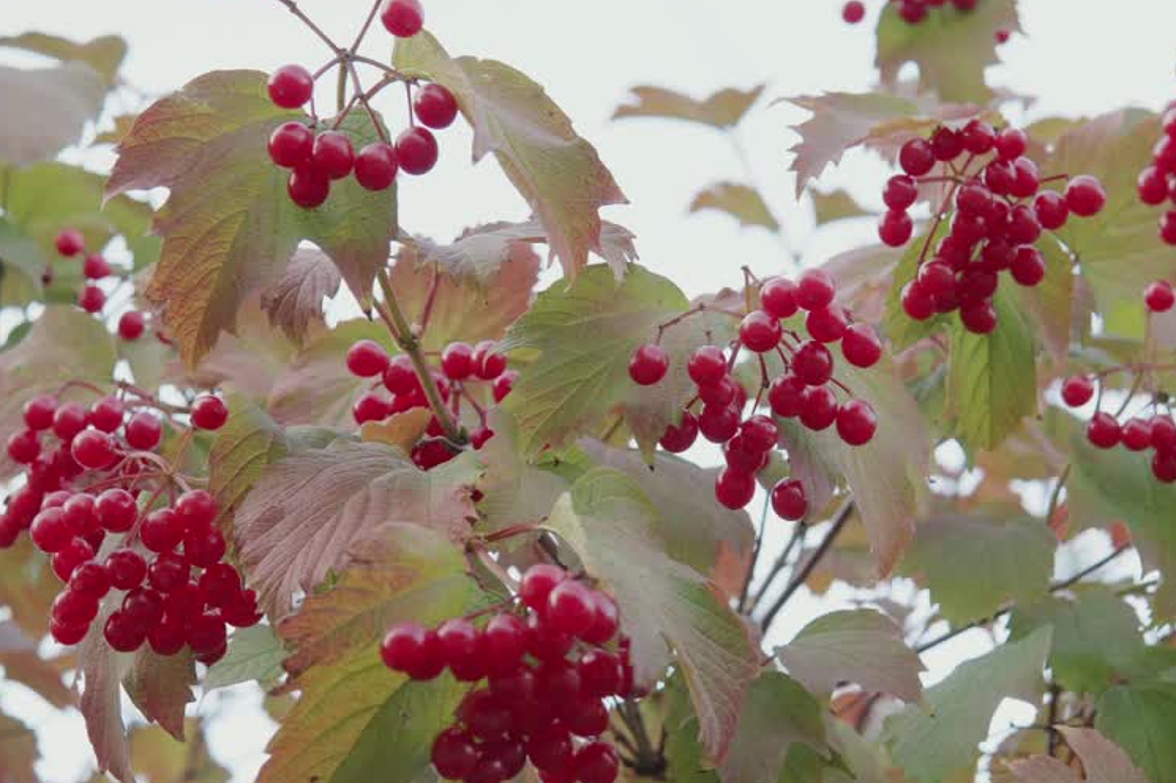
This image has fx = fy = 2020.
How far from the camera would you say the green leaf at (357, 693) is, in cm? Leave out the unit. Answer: 42.3
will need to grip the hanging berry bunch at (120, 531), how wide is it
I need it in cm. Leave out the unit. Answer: 5.1
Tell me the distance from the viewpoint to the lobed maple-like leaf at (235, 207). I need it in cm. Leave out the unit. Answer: 43.4
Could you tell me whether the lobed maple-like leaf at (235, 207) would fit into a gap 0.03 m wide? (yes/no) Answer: no
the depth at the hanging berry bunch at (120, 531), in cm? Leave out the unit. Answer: 44.2
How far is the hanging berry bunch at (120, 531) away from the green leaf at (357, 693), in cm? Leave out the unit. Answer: 6.7
